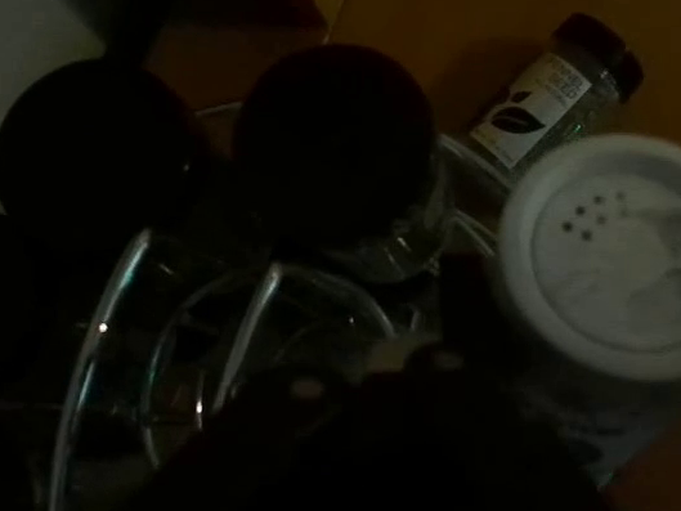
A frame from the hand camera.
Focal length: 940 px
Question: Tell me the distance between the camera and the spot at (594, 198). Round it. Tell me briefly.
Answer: Approximately 15 cm.

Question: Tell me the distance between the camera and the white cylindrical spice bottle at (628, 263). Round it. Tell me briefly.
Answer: Approximately 14 cm.

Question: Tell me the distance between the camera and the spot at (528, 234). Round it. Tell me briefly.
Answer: Approximately 14 cm.

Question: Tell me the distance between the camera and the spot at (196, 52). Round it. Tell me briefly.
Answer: Approximately 47 cm.

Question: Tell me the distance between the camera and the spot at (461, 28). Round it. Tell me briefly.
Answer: Approximately 45 cm.

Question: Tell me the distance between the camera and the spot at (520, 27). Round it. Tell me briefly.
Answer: Approximately 44 cm.

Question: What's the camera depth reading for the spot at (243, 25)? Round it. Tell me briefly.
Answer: 46 cm, roughly.

